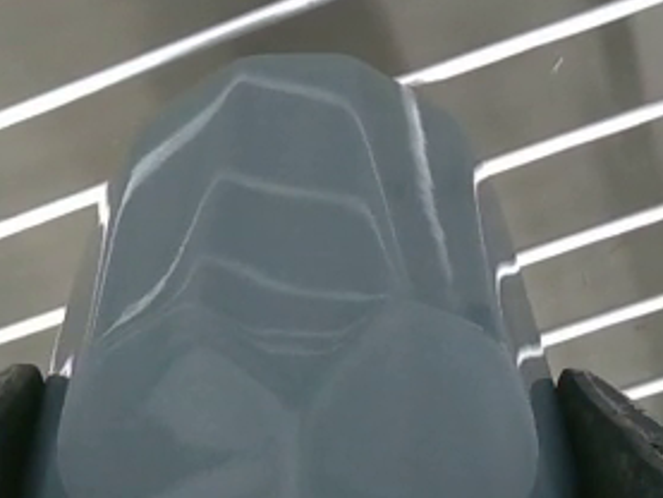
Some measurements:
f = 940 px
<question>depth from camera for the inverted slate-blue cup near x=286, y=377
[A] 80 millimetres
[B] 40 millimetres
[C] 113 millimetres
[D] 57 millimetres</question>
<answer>C</answer>
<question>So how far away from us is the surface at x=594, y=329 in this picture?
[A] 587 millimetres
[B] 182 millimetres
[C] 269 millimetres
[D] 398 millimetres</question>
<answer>C</answer>
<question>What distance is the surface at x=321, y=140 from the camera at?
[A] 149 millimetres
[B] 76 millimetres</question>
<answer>A</answer>
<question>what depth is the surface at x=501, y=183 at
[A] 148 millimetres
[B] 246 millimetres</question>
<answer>B</answer>
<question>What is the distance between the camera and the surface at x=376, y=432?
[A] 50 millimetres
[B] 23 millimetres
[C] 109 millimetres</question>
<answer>C</answer>
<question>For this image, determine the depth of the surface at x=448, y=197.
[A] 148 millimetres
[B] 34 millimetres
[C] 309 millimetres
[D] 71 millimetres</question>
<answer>A</answer>
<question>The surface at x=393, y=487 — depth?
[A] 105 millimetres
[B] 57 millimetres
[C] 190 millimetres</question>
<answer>A</answer>
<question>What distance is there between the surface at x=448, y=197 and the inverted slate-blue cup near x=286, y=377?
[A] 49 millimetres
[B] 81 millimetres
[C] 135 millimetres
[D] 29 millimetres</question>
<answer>A</answer>
